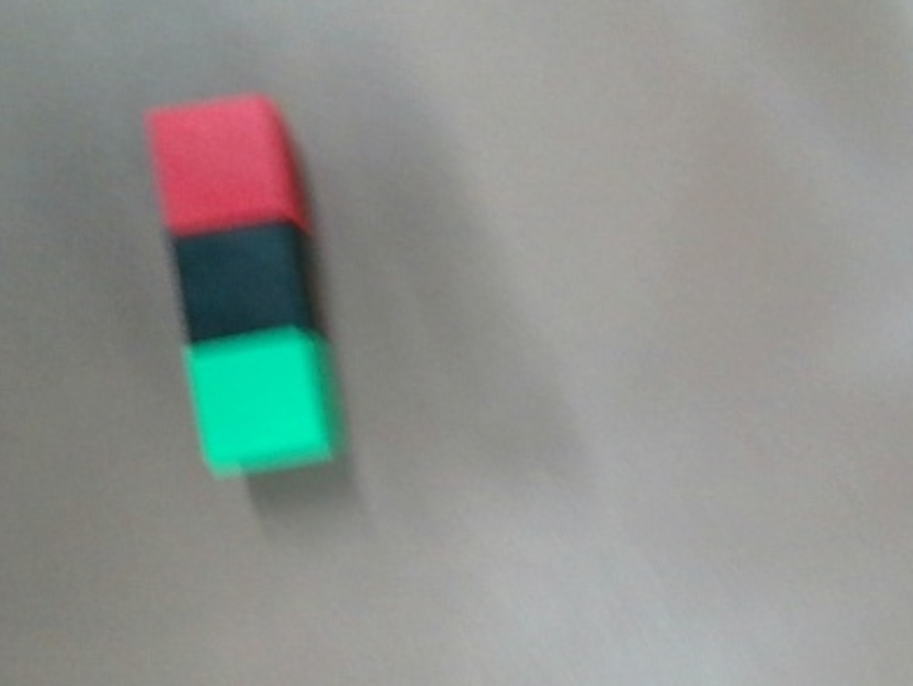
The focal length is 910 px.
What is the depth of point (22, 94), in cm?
28.6
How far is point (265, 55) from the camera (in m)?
0.292
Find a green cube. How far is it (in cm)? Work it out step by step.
Pixel: (265, 387)
Edges: (252, 334), (278, 467)
Apparent size = sqrt((278 - 252)^2 + (467 - 334)^2) = 136 px
Physical size ≈ 3.9 cm
Distance = focal length * physical size / apparent size = 910 * 3.9 / 136 = 26.1 cm
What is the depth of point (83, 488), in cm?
28.8
